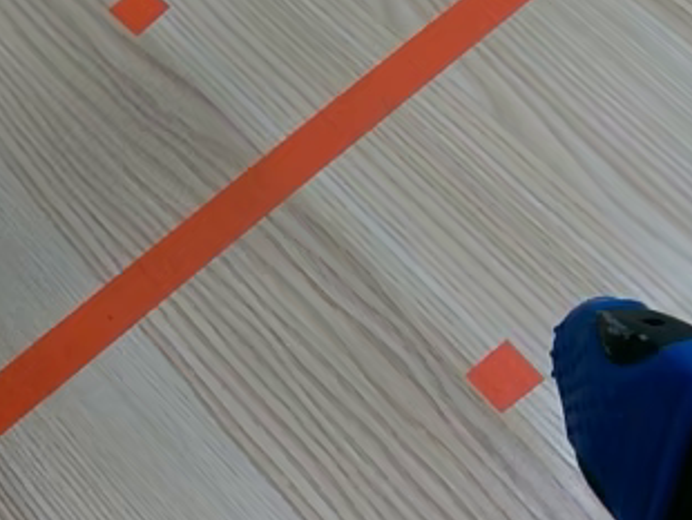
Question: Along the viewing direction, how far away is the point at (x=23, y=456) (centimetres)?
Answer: Depth: 30.9 cm.

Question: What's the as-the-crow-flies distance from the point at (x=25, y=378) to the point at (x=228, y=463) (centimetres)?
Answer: I'd say 8.3 cm.

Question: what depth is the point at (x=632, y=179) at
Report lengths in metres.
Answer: About 0.335 m from the camera.

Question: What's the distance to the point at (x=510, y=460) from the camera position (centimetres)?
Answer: 29.8 cm, roughly.

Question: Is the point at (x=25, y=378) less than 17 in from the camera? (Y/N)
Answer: Y.

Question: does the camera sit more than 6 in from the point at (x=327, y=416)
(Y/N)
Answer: Y.

